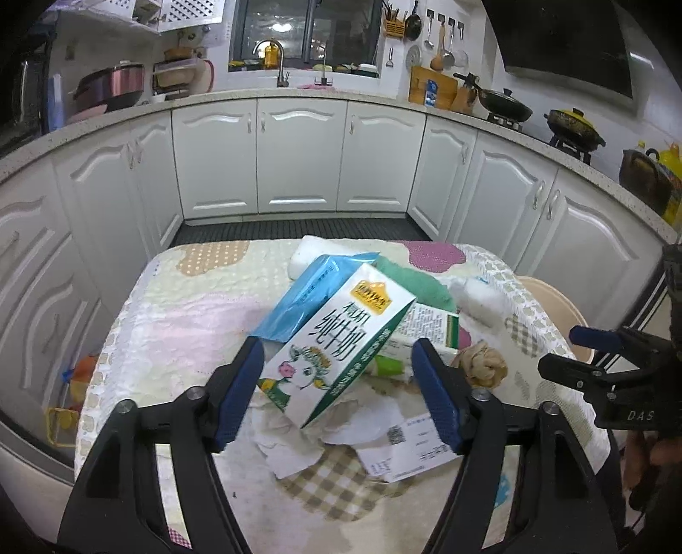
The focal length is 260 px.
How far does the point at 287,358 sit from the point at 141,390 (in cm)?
15.7

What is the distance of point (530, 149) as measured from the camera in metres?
0.645

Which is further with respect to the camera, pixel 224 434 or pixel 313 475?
pixel 313 475

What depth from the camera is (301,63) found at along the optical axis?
1398mm

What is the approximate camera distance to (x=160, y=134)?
868mm

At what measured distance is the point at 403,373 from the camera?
0.686 feet

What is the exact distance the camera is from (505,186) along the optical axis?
31.95 inches

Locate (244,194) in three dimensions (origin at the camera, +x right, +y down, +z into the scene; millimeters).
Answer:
(-512, -465, 1340)

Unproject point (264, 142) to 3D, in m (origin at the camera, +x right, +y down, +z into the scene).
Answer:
(-0.372, -0.693, 1.176)

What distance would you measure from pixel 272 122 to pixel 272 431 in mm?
1330

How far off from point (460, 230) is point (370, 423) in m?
1.160

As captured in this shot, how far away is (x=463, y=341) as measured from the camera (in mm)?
260

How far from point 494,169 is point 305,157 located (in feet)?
3.051

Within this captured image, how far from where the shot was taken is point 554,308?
47.5 cm

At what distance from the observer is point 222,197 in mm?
1315

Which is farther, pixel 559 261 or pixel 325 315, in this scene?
pixel 559 261

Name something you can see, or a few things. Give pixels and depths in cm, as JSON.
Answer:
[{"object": "blue bag", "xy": [307, 294], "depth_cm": 21.1}, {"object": "patterned cloth", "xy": [183, 307], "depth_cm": 26.0}]

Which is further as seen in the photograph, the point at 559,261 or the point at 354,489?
the point at 559,261
